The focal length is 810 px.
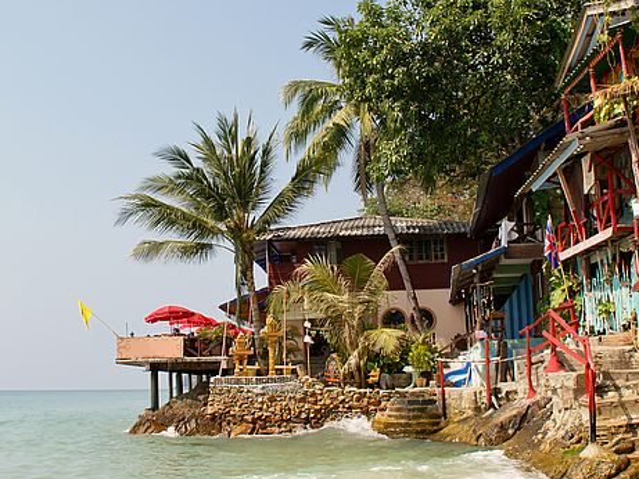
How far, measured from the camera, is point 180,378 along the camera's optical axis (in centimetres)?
3133

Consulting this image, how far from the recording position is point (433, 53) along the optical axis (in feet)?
80.3

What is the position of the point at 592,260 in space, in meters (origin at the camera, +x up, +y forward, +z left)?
(-0.55, 20.59, -6.82)

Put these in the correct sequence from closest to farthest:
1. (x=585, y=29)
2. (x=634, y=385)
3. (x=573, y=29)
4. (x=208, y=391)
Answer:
(x=634, y=385), (x=585, y=29), (x=573, y=29), (x=208, y=391)

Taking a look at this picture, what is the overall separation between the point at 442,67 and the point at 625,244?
8.62 m

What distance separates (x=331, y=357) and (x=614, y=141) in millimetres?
12136

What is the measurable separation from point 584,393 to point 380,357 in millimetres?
12969

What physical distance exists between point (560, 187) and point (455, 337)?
34.4ft

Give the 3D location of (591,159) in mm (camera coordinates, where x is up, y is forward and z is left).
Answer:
(1868, 19392, -6377)

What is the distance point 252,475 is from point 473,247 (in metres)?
20.6

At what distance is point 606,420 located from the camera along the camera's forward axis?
12422mm

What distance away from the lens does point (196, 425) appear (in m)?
25.0

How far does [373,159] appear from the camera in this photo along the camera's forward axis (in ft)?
98.2

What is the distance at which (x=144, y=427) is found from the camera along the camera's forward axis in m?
26.9

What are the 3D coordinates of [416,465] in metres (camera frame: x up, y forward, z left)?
(-4.10, 14.69, -1.75)

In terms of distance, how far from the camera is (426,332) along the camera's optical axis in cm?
2711

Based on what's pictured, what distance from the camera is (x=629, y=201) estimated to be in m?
18.2

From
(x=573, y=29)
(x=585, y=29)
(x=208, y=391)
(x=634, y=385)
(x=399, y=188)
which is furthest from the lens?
(x=399, y=188)

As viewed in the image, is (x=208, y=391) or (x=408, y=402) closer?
(x=408, y=402)

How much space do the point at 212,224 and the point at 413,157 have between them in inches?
320

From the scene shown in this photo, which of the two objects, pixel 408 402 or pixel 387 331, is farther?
pixel 387 331

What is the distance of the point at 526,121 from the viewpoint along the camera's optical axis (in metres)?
25.3
